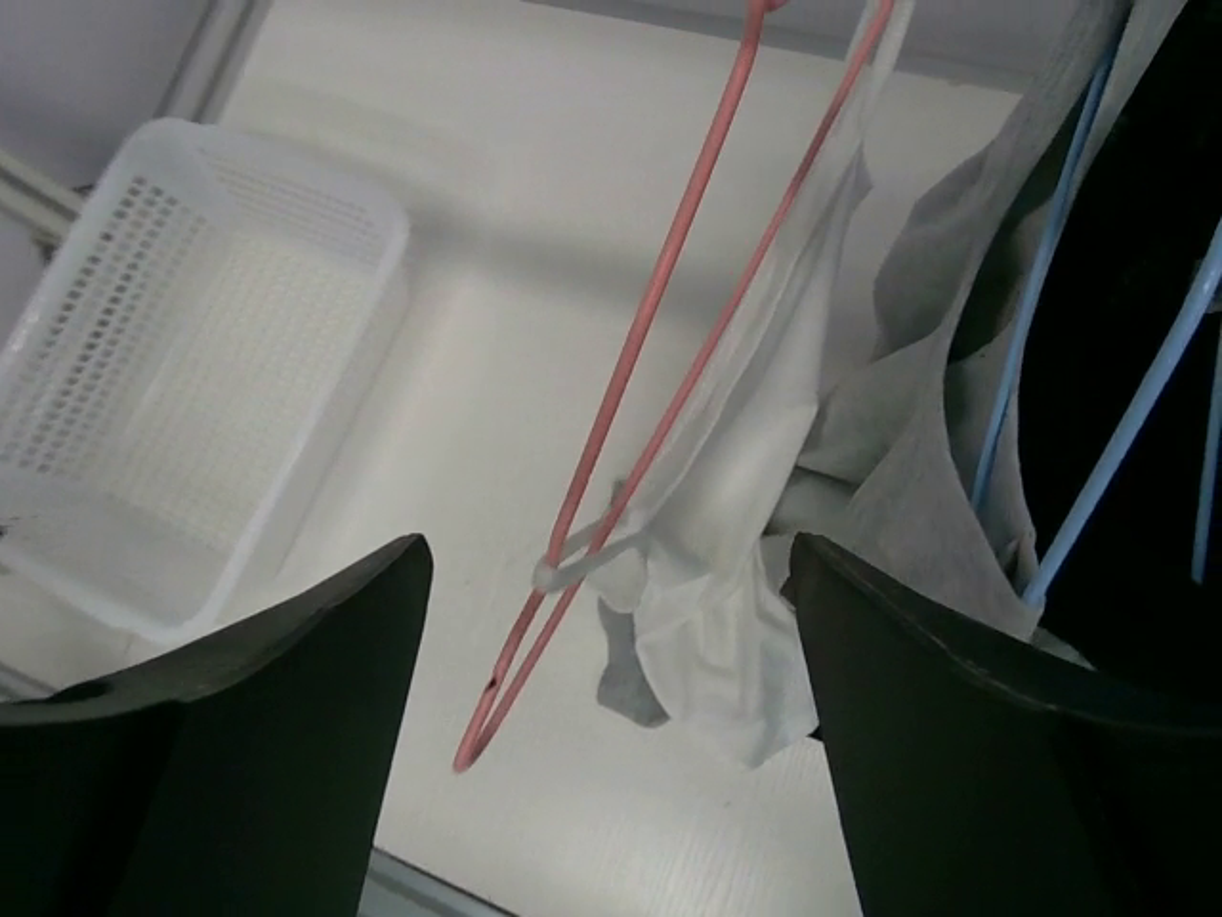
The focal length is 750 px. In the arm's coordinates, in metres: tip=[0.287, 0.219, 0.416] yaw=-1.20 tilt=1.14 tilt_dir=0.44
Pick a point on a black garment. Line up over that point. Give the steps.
Black garment: at (1127, 602)
Spot straight below the gripper: (699, 629)
Gap right in the image: about 0.158 m
Gap up in the image: about -0.002 m
Image right, in the arm's axes = (cos(yaw), sin(yaw)) = (cos(-1.20), sin(-1.20)) = (0.362, -0.932)
Image up, in the arm's axes = (-sin(yaw), cos(yaw)) = (0.932, 0.362)
Move = gap right * image right + gap up * image up = 0.158 * (0.362, -0.932) + (-0.002) * (0.932, 0.362) = (0.055, -0.148) m
Goal = tip + move = (0.287, 0.219) + (0.055, -0.148) = (0.342, 0.071) m
Distance to move = sqrt(0.055^2 + (-0.148)^2) = 0.158 m
Lined up to begin with (within 0.02 m)? 0.158 >= 0.02, so no
